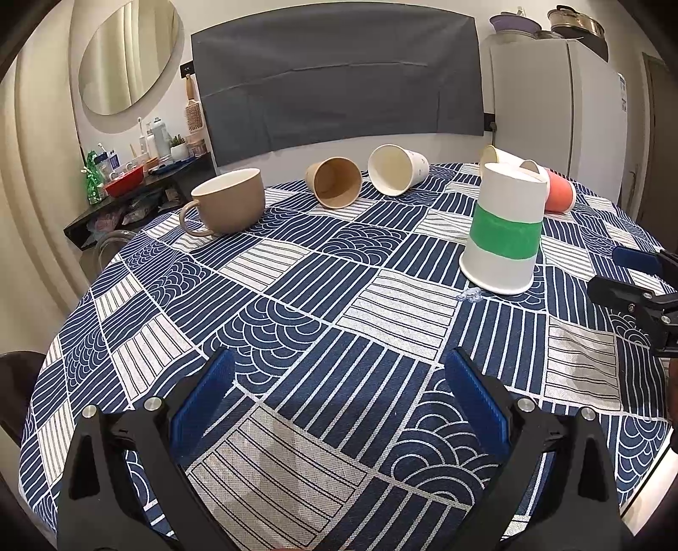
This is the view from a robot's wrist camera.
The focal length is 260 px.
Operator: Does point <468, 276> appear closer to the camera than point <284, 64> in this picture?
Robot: Yes
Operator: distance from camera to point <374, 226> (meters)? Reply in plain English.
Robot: The camera depth at point <374, 226> is 0.294 meters.
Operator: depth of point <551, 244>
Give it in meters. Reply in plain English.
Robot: Point <551, 244> lies at roughly 0.227 meters from the camera.
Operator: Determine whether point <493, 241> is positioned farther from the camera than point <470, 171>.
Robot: No
